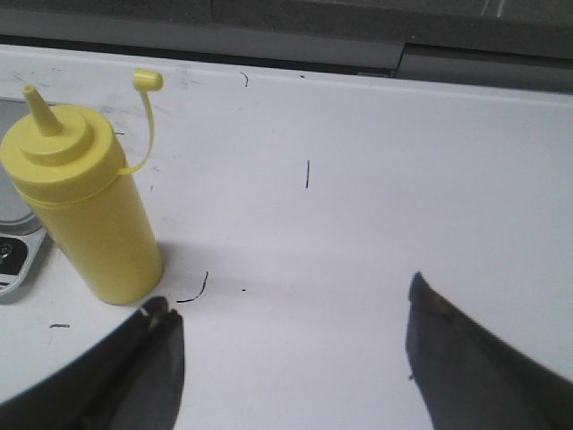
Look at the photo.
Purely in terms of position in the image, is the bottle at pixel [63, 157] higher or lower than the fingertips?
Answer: higher
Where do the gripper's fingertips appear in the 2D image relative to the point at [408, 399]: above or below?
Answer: above
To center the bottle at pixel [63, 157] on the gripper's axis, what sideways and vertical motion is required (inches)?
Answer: left: 4.6 and up: 0.5
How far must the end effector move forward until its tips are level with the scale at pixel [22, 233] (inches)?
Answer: 9.4
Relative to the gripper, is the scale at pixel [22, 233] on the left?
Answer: yes
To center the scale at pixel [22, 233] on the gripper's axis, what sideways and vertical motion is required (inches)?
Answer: left: 8.6 and down: 3.1
